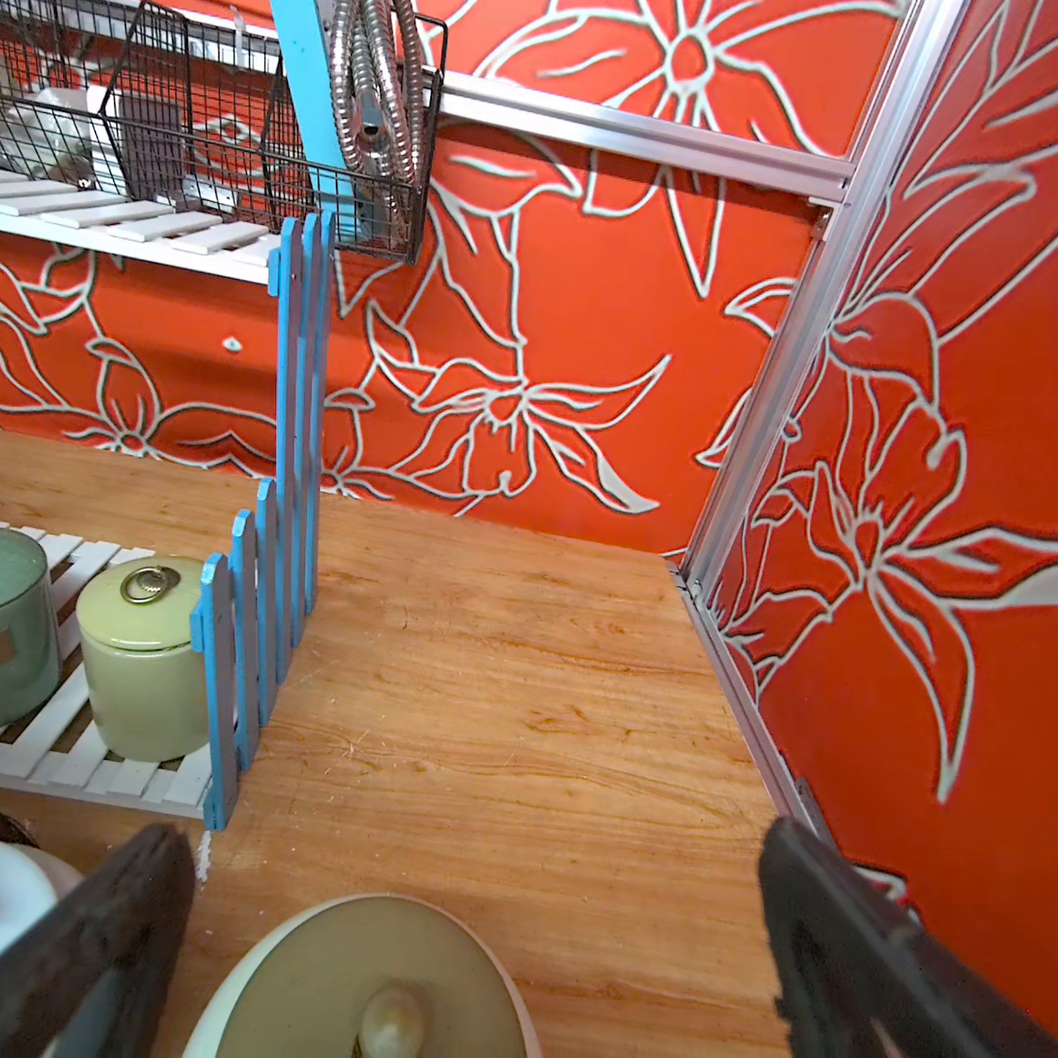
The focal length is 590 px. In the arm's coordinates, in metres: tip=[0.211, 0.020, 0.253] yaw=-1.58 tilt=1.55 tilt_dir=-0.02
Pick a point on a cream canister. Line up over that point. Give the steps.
Cream canister: at (339, 972)
Going straight down, the gripper lands: below the picture
Error right in the picture ~ -0.020 m
Error up in the picture ~ 0.048 m
Picture right, in the arm's axes = (cos(yaw), sin(yaw)) = (cos(-1.58), sin(-1.58)) = (-0.009, -1.000)
Picture up, in the arm's axes = (-sin(yaw), cos(yaw)) = (1.000, -0.009)
Move = error right * picture right + error up * picture up = -0.020 * (-0.009, -1.000) + 0.048 * (1.000, -0.009) = (0.048, 0.020) m
Goal = tip + move = (0.211, 0.020) + (0.048, 0.020) = (0.259, 0.040) m
Distance to move = sqrt(0.048**2 + 0.020**2) = 0.052 m
Lined up before the move (within 0.02 m)? 0.052 >= 0.02, so no
